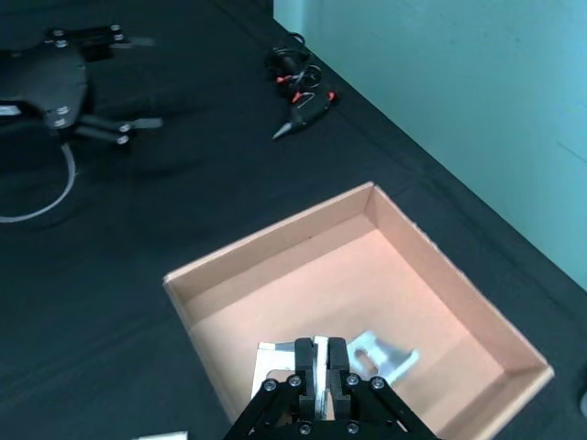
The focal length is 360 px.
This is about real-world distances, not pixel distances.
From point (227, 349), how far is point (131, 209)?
0.165 m

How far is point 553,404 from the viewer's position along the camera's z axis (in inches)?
10.79

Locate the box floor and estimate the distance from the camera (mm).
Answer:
(303, 276), 315 mm

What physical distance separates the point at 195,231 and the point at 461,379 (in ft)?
0.833

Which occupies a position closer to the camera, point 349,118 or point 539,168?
point 349,118

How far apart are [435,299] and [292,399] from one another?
0.224 metres

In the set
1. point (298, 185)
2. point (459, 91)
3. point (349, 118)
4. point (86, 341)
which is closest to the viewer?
point (86, 341)

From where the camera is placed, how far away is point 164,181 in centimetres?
36.7

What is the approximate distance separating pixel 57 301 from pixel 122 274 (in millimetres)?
50

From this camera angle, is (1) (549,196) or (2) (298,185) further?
(1) (549,196)

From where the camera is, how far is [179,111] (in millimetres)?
433

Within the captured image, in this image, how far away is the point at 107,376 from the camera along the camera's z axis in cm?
25.4

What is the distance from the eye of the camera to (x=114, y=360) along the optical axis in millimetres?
261

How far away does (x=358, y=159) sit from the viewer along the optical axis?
414mm

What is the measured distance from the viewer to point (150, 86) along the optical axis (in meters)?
0.456

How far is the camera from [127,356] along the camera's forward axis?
0.264 m

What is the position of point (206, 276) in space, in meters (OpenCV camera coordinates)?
(-0.068, 0.044, 0.285)

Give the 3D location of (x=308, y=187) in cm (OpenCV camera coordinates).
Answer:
(1.7, -3.5, 38.2)
